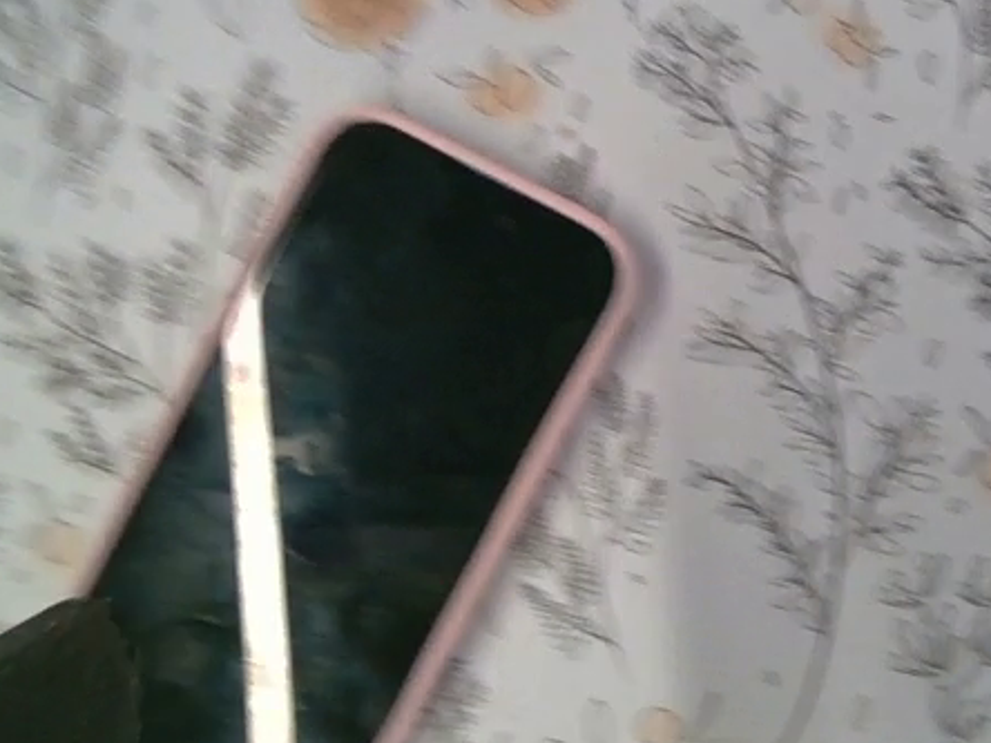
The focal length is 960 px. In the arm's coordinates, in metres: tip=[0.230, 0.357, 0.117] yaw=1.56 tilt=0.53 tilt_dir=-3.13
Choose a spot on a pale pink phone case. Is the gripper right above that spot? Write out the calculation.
Pale pink phone case: pixel (480, 576)
Spot straight below the gripper: (607, 513)
Offset right in the picture ≈ -0.027 m
Offset up in the picture ≈ -0.012 m
Picture right, in the arm's axes = (cos(yaw), sin(yaw)) = (cos(1.56), sin(1.56)) = (0.011, 1.000)
Picture up, in the arm's axes = (-sin(yaw), cos(yaw)) = (-1.000, 0.011)
Move = offset right * picture right + offset up * picture up = -0.027 * (0.011, 1.000) + (-0.012) * (-1.000, 0.011) = (0.012, -0.027) m
New position = tip + move = (0.230, 0.357) + (0.012, -0.027) = (0.242, 0.330) m
Length of the move = sqrt(0.012^2 + (-0.027)^2) = 0.030 m
Lined up (within 0.02 m)? 0.030 >= 0.02, so no
